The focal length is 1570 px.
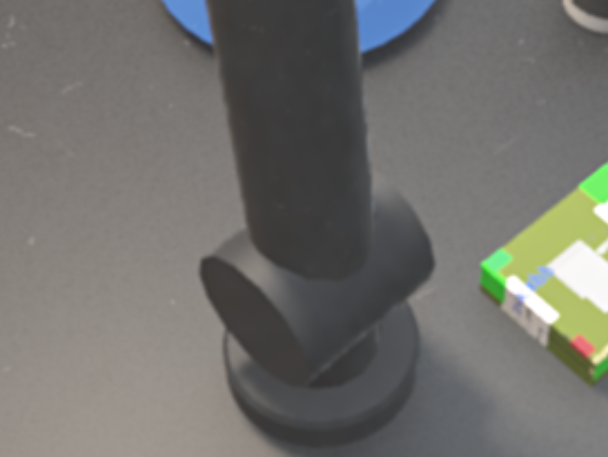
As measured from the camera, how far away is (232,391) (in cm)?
115.1

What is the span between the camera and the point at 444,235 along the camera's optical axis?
4.081ft

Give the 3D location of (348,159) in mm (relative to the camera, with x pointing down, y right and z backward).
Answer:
(-42, 27, -946)

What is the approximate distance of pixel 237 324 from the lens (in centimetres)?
108.5

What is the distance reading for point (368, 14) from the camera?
4.515 ft

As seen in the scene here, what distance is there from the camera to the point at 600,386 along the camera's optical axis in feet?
3.801

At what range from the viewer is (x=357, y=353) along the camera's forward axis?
1107mm

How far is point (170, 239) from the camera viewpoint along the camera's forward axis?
4.108ft

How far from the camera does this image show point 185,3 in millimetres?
1378

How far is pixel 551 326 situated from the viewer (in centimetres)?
115.1
